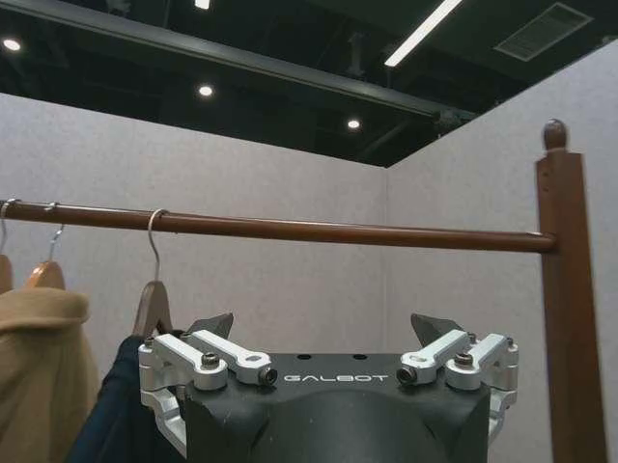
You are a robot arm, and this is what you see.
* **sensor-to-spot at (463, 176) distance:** 1.48m
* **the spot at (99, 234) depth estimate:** 1.85m
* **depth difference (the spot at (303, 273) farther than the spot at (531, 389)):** 0.99m
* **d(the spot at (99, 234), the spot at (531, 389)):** 1.91m
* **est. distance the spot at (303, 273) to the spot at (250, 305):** 0.35m
